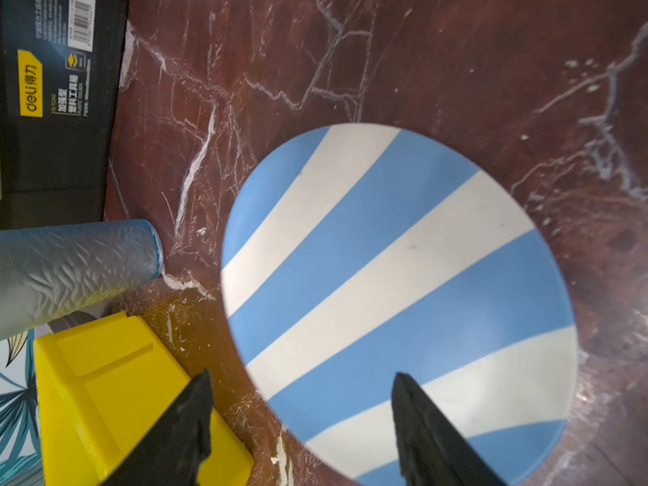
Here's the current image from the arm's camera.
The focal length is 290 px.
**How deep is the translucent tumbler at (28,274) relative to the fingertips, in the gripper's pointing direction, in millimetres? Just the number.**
121

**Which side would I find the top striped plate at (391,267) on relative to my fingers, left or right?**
right

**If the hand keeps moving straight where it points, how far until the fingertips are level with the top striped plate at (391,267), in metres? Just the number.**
0.068

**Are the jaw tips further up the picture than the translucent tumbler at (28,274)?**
no

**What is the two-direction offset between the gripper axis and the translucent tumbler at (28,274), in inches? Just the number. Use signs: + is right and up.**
[-8.0, -1.8]

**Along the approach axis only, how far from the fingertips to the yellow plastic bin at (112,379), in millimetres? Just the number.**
125

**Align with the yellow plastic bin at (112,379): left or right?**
left

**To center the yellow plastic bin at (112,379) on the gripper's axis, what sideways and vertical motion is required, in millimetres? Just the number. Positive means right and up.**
[-175, -163]

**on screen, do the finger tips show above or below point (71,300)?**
below

